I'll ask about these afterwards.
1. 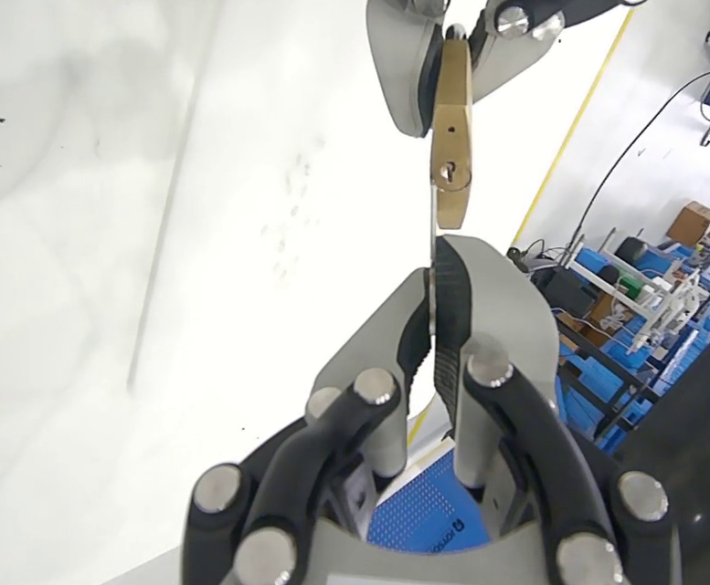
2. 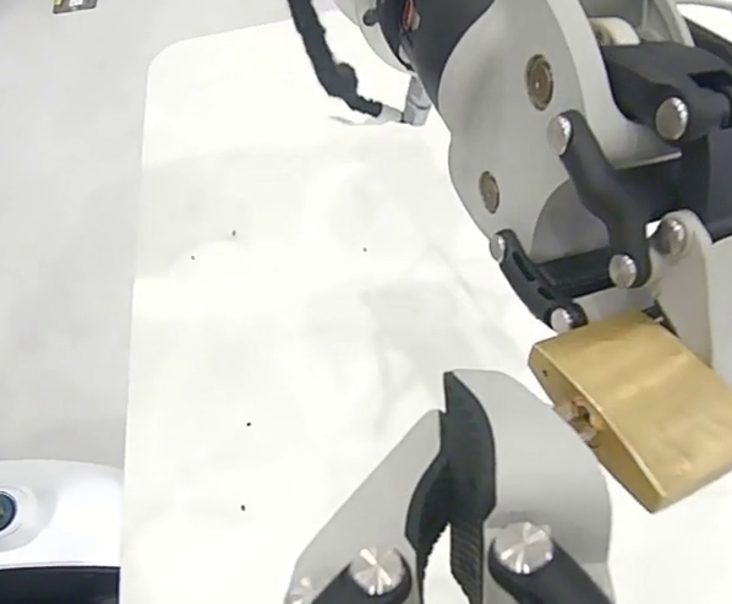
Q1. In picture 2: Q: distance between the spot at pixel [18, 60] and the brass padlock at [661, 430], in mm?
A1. 2473 mm.

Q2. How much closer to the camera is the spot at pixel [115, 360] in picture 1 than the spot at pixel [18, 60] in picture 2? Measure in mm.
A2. 1827 mm.

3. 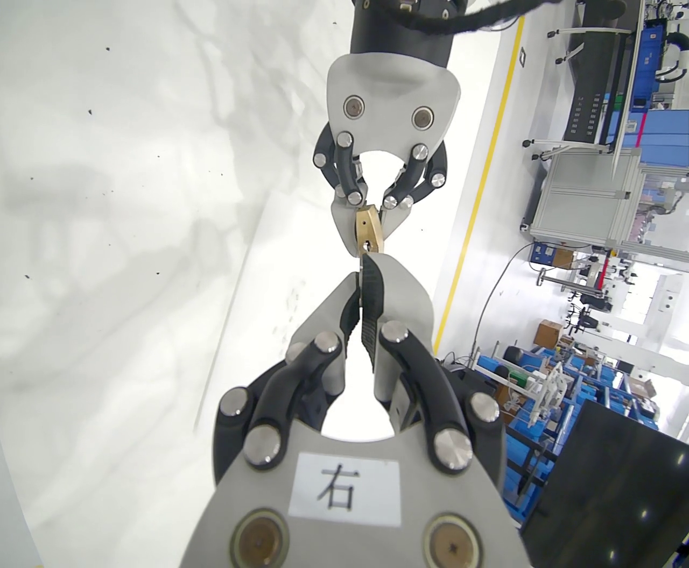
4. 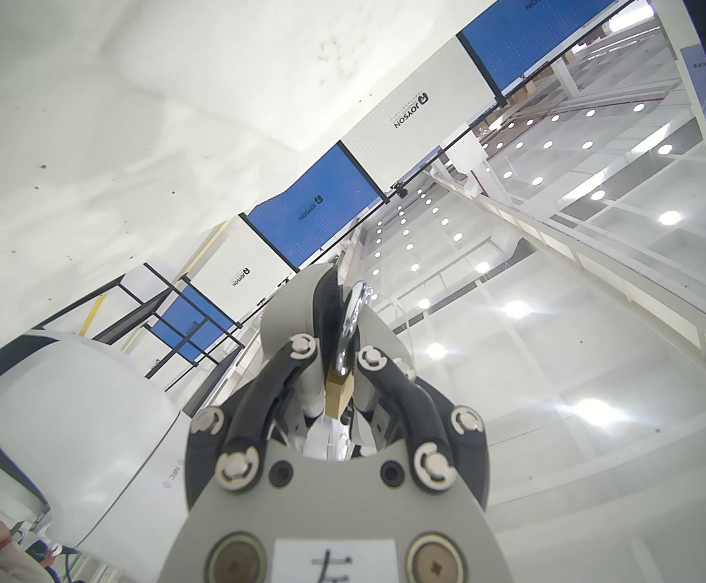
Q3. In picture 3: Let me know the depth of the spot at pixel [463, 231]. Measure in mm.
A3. 2096 mm.

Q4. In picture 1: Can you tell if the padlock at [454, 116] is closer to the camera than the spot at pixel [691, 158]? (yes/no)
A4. Yes.

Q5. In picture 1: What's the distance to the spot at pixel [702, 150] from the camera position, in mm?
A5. 3860 mm.

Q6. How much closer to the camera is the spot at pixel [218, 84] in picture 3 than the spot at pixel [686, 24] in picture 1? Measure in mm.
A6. 1829 mm.

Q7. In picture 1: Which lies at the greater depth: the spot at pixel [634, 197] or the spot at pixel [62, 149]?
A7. The spot at pixel [634, 197].

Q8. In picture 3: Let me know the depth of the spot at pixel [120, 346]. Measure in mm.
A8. 225 mm.

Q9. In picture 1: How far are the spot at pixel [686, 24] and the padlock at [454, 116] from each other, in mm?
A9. 3026 mm.

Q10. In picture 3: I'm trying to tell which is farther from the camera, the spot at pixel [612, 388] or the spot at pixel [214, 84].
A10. The spot at pixel [612, 388].

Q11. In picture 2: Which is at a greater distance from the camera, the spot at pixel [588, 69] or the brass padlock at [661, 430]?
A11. The spot at pixel [588, 69].

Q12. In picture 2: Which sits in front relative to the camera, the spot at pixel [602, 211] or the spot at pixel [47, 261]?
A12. The spot at pixel [602, 211].

